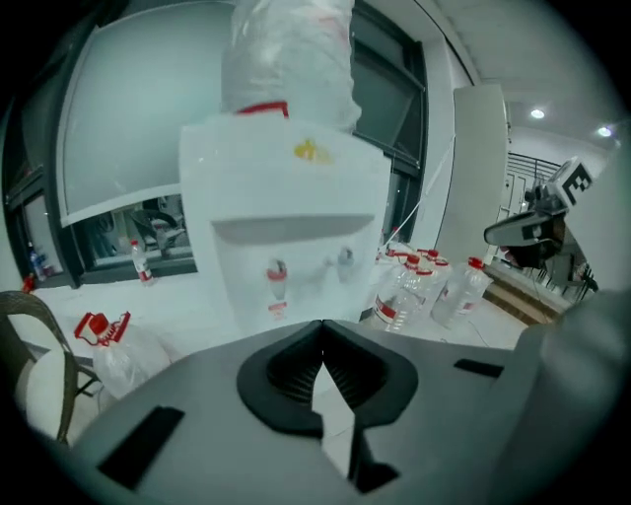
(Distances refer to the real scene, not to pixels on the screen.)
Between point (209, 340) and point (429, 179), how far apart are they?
1786mm

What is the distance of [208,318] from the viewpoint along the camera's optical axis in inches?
18.57

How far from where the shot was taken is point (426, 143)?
0.931 m

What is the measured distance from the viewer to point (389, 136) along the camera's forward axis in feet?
3.499

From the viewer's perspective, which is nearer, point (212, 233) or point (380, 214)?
point (212, 233)

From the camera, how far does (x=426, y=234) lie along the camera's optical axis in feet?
3.667

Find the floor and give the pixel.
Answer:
(91, 402)

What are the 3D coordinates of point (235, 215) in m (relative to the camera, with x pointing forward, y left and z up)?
(0.142, 0.085, 0.037)

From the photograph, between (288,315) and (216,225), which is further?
(288,315)

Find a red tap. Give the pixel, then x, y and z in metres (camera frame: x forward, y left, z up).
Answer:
(277,273), at (0.178, 0.048, -0.028)

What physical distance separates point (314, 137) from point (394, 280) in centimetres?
77.5

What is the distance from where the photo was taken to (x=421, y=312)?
2.672ft

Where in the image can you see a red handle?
(122,328)

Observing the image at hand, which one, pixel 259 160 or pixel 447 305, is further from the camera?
pixel 447 305

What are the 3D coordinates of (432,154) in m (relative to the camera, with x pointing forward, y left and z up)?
(0.927, -0.968, 0.807)

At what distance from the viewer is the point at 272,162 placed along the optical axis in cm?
13.8

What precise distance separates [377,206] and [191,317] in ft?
2.286

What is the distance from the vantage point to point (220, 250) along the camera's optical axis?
0.513ft

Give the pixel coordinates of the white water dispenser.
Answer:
(287,218)

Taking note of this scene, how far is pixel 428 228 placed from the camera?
1096mm

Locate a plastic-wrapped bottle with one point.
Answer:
[287,60]

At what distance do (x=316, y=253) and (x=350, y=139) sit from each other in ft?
0.591
